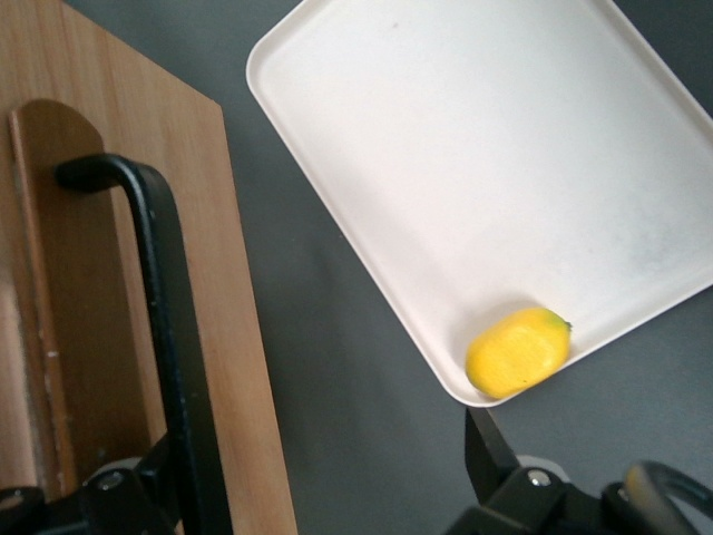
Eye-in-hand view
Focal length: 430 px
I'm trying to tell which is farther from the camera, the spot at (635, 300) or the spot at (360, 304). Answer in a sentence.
Of the spot at (635, 300) and the spot at (360, 304), the more distant from the viewpoint is the spot at (360, 304).
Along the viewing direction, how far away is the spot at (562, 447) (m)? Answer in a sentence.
As far as I can tell, the spot at (562, 447) is 0.342 m from the camera.
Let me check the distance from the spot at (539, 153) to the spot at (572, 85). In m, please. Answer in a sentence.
The spot at (539, 153) and the spot at (572, 85) are 0.057 m apart.
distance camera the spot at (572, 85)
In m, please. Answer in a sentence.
From the lens, the spot at (572, 85) is about 0.332 m away.
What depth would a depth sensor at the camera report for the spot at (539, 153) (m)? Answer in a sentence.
The spot at (539, 153) has a depth from the camera of 0.339 m.
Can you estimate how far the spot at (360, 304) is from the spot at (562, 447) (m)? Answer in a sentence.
The segment joining the spot at (562, 447) and the spot at (360, 304) has a length of 0.201 m.
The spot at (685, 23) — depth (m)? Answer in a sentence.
In this image, the depth of the spot at (685, 23) is roughly 0.310 m.
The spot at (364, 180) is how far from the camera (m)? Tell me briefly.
The spot at (364, 180) is at a depth of 0.379 m.
